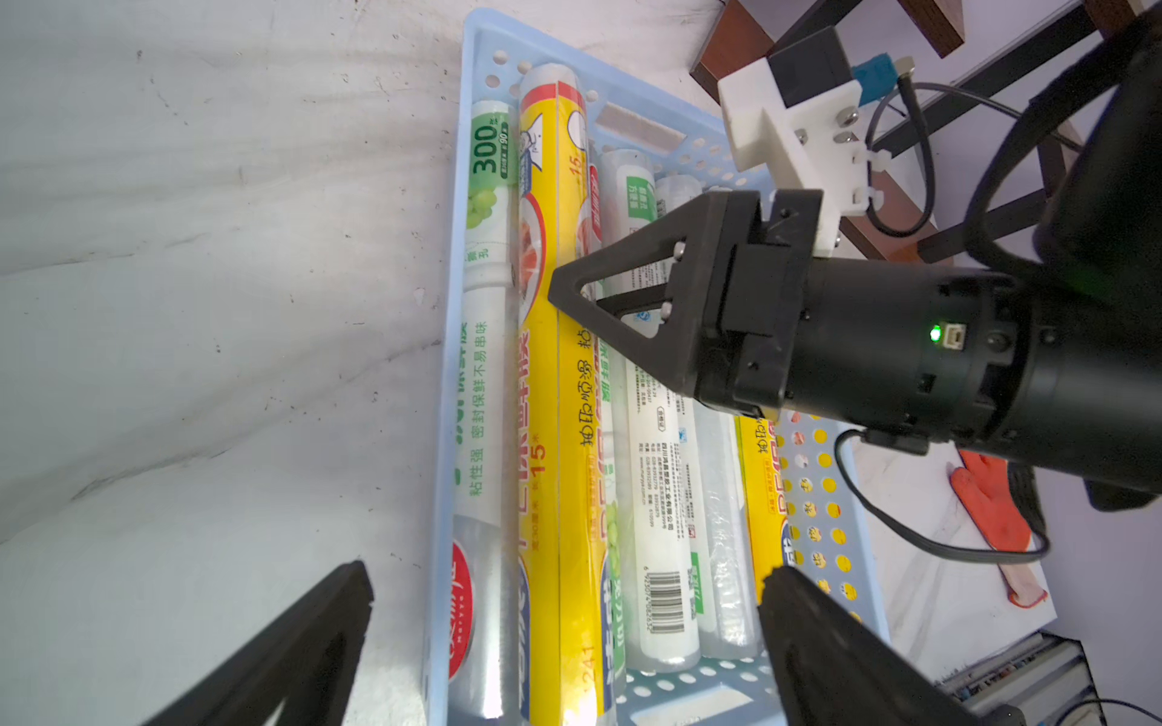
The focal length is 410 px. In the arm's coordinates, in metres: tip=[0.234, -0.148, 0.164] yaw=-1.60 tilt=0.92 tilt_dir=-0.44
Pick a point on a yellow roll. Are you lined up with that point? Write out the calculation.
Yellow roll: at (554, 440)
Where the gripper would land if it went straight down: (467, 554)
Gap right in the image ≈ 0.027 m
Gap up in the image ≈ 0.045 m
Image right, in the arm's axes = (cos(yaw), sin(yaw)) = (cos(-1.60), sin(-1.60)) = (-0.029, -1.000)
Image up, in the arm's axes = (-sin(yaw), cos(yaw)) = (1.000, -0.029)
Move = gap right * image right + gap up * image up = 0.027 * (-0.029, -1.000) + 0.045 * (1.000, -0.029) = (0.044, -0.028) m
New position = tip + move = (0.234, -0.148) + (0.044, -0.028) = (0.278, -0.176) m
Length of the move = sqrt(0.044^2 + (-0.028)^2) = 0.052 m
Lined up (within 0.02 m)? 0.052 >= 0.02, so no
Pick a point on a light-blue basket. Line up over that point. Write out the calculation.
Light-blue basket: at (448, 377)
Where the gripper would land if it went straight down: (467, 554)
Gap right in the image ≈ -0.022 m
Gap up in the image ≈ 0.063 m
Image right, in the arm's axes = (cos(yaw), sin(yaw)) = (cos(-1.60), sin(-1.60)) = (-0.029, -1.000)
Image up, in the arm's axes = (-sin(yaw), cos(yaw)) = (1.000, -0.029)
Move = gap right * image right + gap up * image up = -0.022 * (-0.029, -1.000) + 0.063 * (1.000, -0.029) = (0.064, 0.020) m
New position = tip + move = (0.234, -0.148) + (0.064, 0.020) = (0.298, -0.128) m
Length of the move = sqrt(0.064^2 + 0.020^2) = 0.067 m
Lined up to begin with (within 0.02 m)? 0.067 >= 0.02, so no
